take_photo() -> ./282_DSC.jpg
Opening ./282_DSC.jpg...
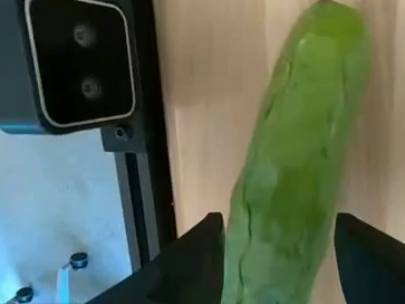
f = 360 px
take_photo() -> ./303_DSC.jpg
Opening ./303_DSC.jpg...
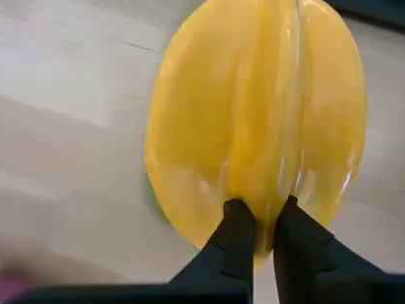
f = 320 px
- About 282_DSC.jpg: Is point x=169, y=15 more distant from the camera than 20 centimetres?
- No.
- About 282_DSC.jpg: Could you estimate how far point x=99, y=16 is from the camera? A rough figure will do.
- 14 centimetres.
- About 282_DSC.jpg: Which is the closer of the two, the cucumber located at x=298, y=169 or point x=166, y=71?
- The cucumber located at x=298, y=169.
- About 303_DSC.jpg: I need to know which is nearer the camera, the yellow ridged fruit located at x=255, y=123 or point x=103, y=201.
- The yellow ridged fruit located at x=255, y=123.
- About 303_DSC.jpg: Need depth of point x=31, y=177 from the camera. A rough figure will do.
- 21 centimetres.
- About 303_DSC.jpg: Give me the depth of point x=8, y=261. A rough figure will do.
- 22 centimetres.
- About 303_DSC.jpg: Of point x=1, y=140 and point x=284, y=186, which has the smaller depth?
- Point x=284, y=186.
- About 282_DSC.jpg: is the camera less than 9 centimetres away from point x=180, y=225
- No.
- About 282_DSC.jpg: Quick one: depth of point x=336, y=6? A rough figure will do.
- 11 centimetres.
